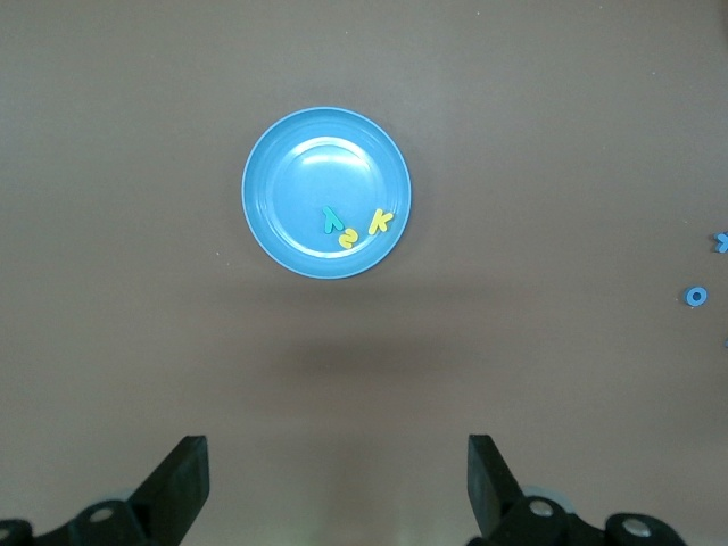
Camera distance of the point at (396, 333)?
Roughly 57.0 cm.

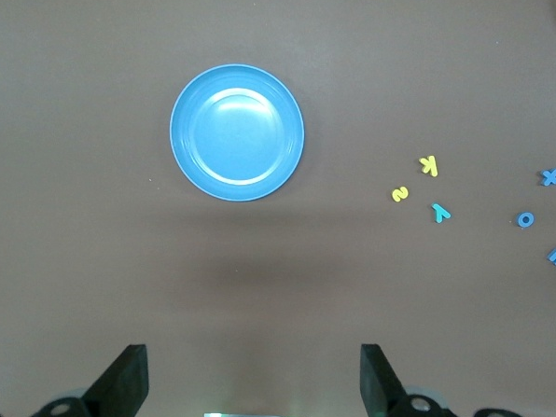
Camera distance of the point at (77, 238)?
Roughly 59.1 cm.

